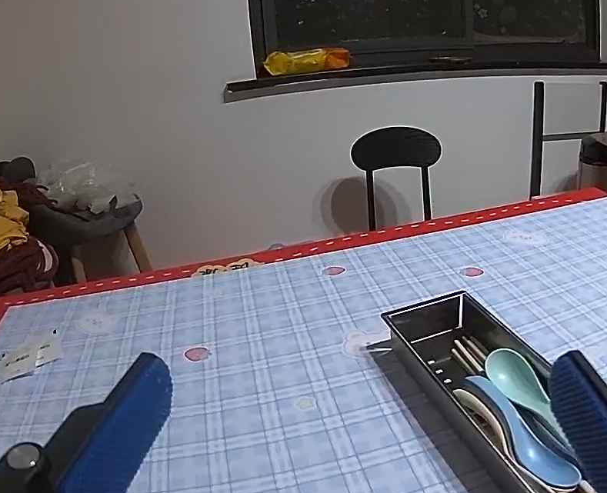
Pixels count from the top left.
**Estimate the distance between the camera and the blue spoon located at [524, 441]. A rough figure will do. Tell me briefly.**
I'd say 30 centimetres.

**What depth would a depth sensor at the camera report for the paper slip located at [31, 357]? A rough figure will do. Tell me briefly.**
Close to 50 centimetres.

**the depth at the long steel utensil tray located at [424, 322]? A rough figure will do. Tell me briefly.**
Roughly 46 centimetres.

